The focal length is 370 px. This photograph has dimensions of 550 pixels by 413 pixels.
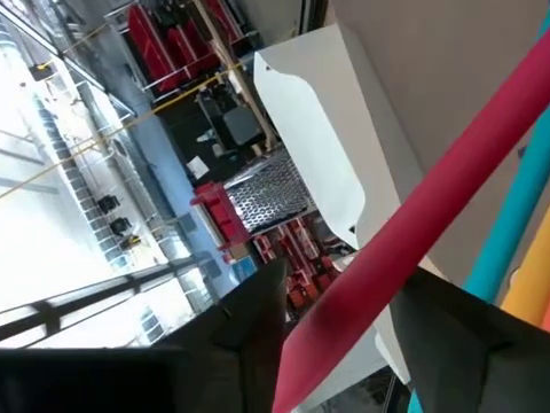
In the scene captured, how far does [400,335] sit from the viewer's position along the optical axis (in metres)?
0.093

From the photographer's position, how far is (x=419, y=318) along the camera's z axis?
80mm

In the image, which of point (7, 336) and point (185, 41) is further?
point (185, 41)

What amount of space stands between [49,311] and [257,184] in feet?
6.688

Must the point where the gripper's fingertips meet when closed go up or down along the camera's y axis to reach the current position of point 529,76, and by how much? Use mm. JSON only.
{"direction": "up", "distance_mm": 49}

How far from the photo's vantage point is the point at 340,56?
0.302 m

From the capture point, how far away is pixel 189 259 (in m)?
4.992

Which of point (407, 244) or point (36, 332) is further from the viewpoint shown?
point (36, 332)

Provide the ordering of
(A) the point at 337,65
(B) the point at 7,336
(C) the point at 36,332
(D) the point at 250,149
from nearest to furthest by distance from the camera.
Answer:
(A) the point at 337,65 < (B) the point at 7,336 < (C) the point at 36,332 < (D) the point at 250,149

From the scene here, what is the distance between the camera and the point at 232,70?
2407 mm

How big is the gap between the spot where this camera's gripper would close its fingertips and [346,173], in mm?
339

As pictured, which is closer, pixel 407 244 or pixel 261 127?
pixel 407 244

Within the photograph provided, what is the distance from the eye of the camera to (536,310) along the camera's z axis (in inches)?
4.09

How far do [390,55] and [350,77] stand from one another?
0.037 meters

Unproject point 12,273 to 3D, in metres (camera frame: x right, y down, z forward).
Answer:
(-2.056, 0.526, 3.033)

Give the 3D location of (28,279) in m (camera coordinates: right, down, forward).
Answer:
(-2.006, 0.594, 3.144)

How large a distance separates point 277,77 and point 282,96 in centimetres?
2.6

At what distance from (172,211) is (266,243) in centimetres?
300.8

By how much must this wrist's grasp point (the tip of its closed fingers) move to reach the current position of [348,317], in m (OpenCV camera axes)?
(-0.001, 0.006, -0.025)

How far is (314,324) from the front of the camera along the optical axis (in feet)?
0.280

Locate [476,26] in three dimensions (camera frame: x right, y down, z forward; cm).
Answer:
(10.2, -9.1, 18.2)

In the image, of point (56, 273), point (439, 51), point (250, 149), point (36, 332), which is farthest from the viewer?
point (56, 273)

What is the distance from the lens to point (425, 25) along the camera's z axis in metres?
0.221

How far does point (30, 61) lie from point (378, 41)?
207.42 inches

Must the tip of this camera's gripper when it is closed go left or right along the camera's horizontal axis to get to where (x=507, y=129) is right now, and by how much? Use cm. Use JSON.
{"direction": "right", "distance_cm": 3.5}

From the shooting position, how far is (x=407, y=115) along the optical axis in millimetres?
298
